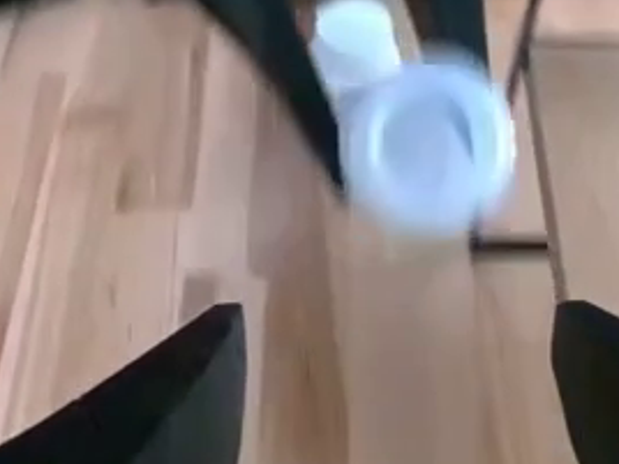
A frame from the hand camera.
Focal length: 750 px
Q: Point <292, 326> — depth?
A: 0.380 m
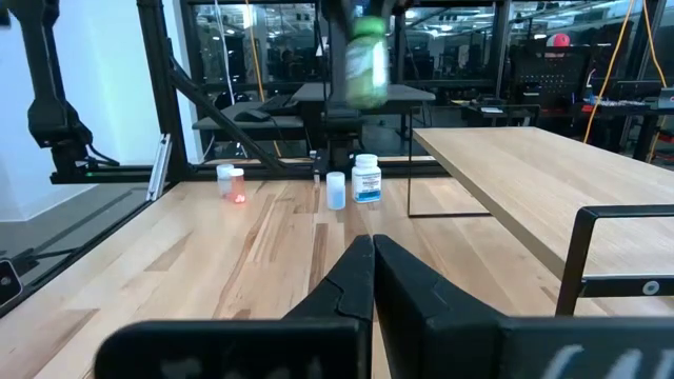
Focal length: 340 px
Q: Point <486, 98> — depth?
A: 2.692 m
